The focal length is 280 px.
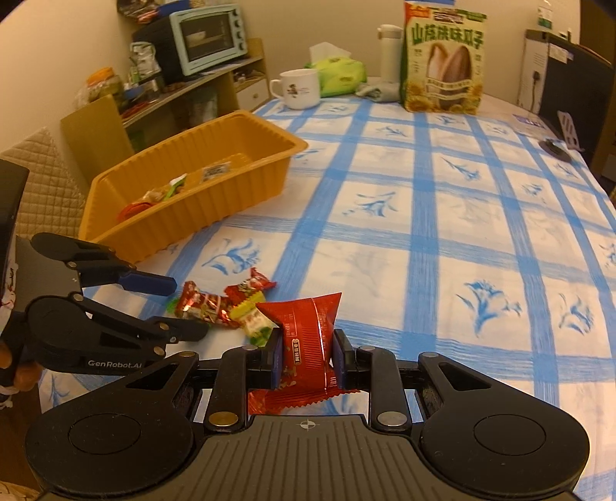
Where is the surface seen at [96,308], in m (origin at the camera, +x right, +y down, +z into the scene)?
(-0.129, 0.026, 0.139)

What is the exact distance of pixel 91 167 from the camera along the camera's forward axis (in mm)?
791

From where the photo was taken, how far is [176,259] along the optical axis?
29.1 centimetres

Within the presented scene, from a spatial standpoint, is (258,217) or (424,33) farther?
(424,33)

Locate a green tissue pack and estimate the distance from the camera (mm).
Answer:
[339,73], 585 mm

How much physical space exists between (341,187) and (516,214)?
0.23m

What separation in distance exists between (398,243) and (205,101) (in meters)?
1.19

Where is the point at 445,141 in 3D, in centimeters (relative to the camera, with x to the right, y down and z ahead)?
(23.4, -21.2, 41.6)

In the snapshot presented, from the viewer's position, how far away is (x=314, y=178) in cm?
36.4

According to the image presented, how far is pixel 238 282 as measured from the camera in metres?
0.26

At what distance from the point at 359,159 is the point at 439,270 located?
0.22m

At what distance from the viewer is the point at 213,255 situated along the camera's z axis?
0.29m

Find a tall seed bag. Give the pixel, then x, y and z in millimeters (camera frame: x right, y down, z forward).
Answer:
(443, 66), at (274, -405, 429)

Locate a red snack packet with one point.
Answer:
[308,339]

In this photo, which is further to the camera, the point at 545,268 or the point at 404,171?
the point at 404,171

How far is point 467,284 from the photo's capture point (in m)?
0.23

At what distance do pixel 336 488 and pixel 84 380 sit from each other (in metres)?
0.28

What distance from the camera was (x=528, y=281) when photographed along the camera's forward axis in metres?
0.22

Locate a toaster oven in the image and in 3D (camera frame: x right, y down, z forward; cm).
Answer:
(208,39), at (-43.1, -98.9, 90.7)

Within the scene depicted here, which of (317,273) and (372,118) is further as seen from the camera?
(372,118)

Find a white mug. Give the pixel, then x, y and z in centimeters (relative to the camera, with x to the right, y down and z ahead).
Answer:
(298, 89), at (-1.8, -37.3, 52.4)

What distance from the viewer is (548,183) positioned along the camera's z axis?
0.33 m

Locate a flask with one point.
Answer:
(389, 54)
